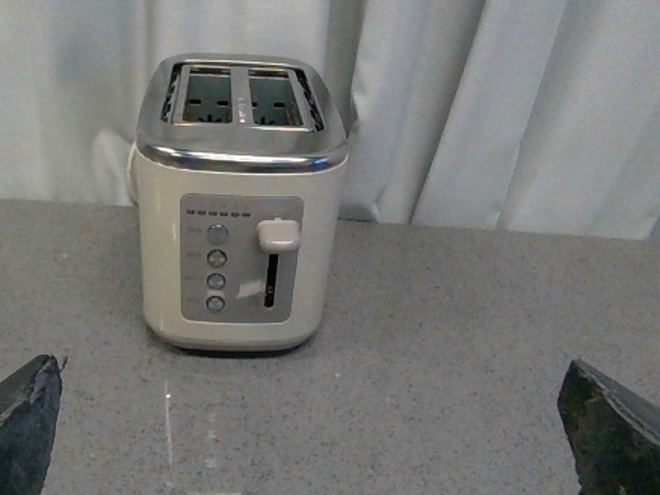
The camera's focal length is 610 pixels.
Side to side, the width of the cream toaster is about 15 cm.
